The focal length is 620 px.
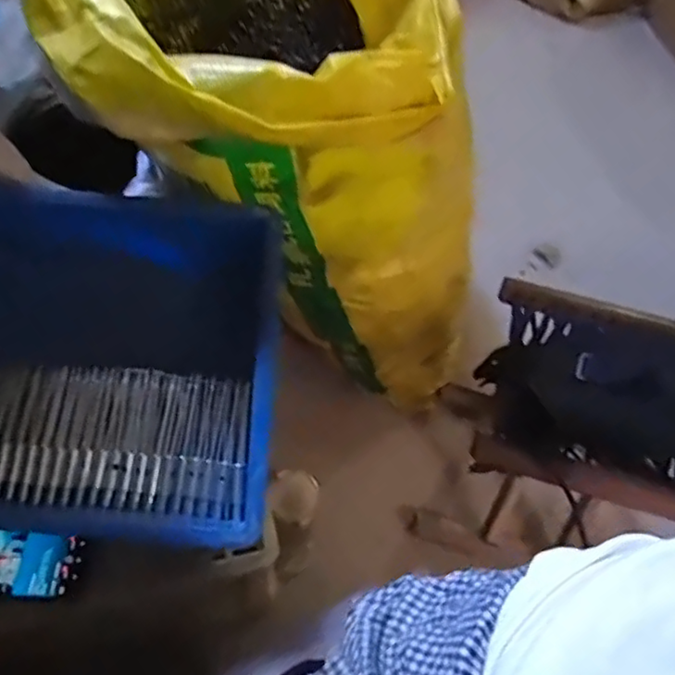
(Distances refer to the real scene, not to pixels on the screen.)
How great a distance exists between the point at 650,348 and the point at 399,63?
40.0 centimetres

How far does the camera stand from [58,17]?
474 mm

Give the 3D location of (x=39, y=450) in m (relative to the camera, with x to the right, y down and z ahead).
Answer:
(-0.276, 0.104, 0.557)

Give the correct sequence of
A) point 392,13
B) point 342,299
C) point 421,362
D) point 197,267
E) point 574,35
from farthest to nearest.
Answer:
1. point 574,35
2. point 421,362
3. point 342,299
4. point 197,267
5. point 392,13

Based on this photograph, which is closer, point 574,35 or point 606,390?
point 606,390

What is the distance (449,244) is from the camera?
0.767m

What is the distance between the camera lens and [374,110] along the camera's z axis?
0.455 m

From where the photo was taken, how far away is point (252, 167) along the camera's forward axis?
22.10 inches

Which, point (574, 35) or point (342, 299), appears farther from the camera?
point (574, 35)

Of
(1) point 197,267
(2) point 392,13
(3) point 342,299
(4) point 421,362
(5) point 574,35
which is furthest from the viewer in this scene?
(5) point 574,35

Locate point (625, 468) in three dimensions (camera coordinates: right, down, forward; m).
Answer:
(0.298, 0.136, 0.655)

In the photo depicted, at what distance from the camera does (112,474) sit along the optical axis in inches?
21.79

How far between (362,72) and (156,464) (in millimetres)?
373

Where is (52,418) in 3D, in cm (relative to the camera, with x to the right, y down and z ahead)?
(-26.9, 7.7, 57.0)

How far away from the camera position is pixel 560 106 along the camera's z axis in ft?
6.142

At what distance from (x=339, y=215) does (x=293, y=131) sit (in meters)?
0.129

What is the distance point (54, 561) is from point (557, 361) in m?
0.544

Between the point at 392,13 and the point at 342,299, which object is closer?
the point at 392,13

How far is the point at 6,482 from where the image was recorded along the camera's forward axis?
546 mm

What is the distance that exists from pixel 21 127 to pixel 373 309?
588 millimetres

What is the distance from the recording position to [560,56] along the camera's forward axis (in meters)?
1.736

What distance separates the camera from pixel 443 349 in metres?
0.942

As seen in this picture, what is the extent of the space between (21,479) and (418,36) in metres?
0.525
